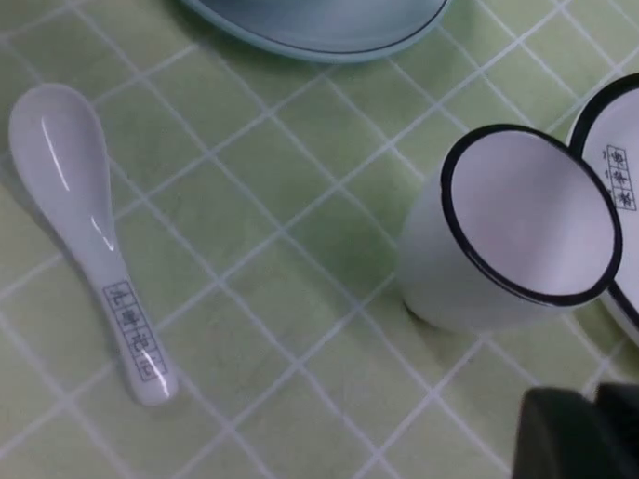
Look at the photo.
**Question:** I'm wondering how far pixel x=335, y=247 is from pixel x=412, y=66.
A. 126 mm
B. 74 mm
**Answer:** A

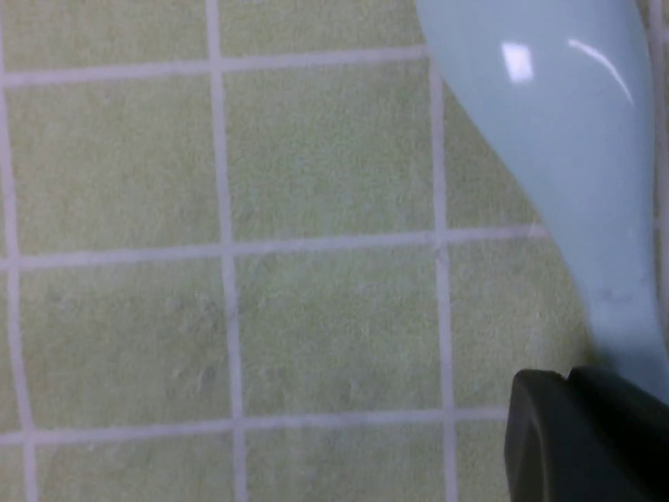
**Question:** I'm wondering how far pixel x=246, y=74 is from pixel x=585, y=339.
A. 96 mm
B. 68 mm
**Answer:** A

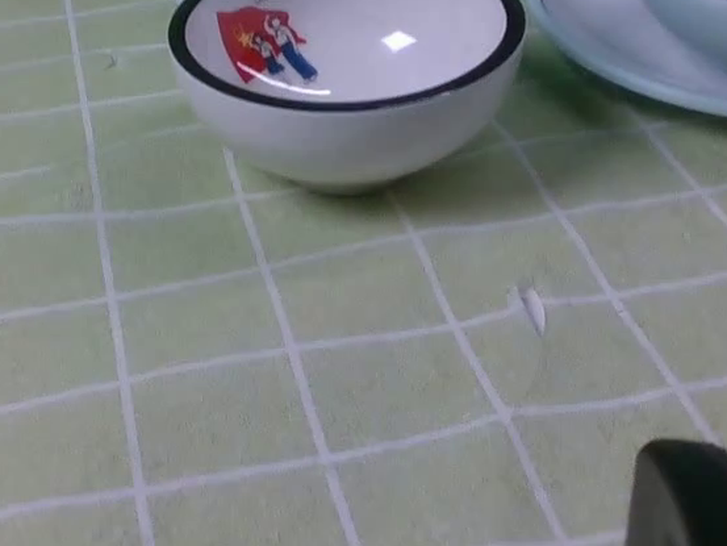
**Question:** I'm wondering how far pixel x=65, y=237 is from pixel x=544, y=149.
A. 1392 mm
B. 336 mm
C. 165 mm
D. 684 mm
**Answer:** C

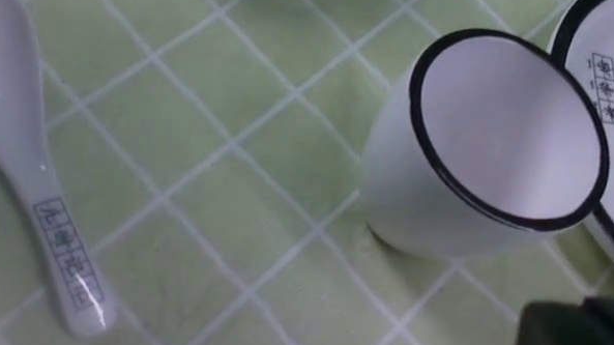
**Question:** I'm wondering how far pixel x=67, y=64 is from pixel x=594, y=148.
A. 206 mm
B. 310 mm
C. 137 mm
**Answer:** A

